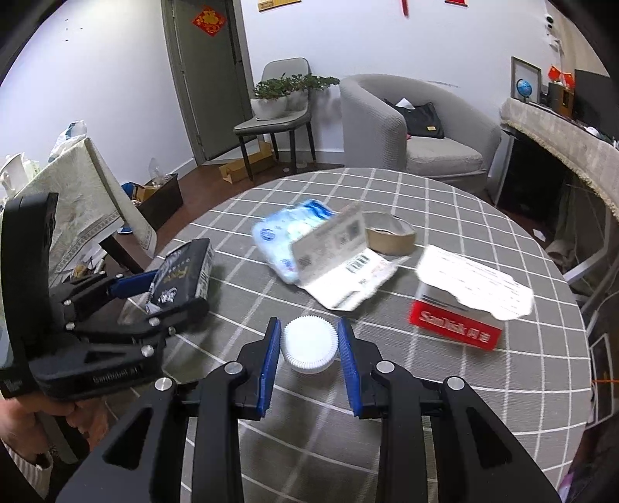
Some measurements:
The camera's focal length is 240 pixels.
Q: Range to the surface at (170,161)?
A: 1813 millimetres
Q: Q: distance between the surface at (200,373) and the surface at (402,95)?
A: 1452 millimetres
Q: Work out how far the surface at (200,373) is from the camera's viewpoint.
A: 145 millimetres
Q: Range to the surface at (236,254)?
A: 233 millimetres
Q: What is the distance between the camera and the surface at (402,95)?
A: 1009 millimetres
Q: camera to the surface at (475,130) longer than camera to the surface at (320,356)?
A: Yep
